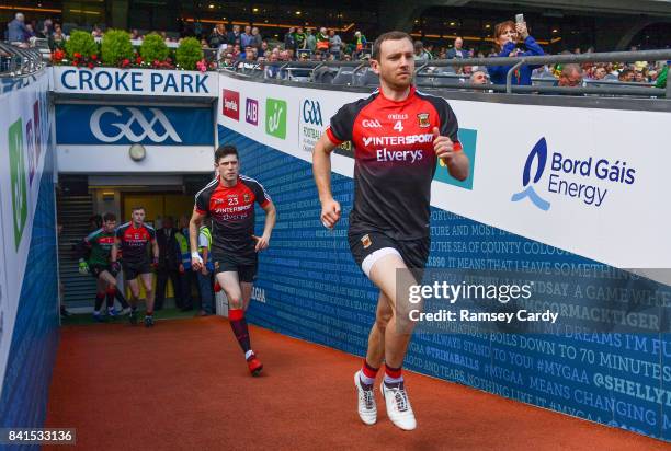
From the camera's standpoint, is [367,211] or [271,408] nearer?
[367,211]

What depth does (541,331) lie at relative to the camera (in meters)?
5.52

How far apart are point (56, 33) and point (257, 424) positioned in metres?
14.6

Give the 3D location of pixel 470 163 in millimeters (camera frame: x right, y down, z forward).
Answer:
(1102, -504, 6297)

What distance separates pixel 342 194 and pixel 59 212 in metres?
11.9

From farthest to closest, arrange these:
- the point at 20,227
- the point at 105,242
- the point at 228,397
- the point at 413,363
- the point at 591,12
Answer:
the point at 591,12, the point at 105,242, the point at 413,363, the point at 228,397, the point at 20,227

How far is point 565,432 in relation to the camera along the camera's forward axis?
483cm

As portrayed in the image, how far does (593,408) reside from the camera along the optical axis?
504 centimetres

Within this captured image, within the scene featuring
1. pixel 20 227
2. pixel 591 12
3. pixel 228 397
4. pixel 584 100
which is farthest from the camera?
pixel 591 12

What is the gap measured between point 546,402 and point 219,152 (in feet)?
13.0

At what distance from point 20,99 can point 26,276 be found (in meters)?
1.19

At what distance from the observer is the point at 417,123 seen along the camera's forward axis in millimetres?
4352

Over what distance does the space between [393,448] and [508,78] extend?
119 inches

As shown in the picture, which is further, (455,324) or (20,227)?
(455,324)

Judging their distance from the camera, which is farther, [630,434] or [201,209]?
[201,209]

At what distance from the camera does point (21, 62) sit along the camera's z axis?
630 centimetres

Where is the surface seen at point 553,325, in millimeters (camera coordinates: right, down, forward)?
(1525, 703, 5418)

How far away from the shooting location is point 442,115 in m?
4.43

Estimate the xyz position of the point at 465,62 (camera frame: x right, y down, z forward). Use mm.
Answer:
(1077, -1349, 6410)

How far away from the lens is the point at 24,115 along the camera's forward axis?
5.07 metres

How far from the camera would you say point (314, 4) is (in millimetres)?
33156

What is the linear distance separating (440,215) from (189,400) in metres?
2.63

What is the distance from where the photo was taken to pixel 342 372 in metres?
7.08
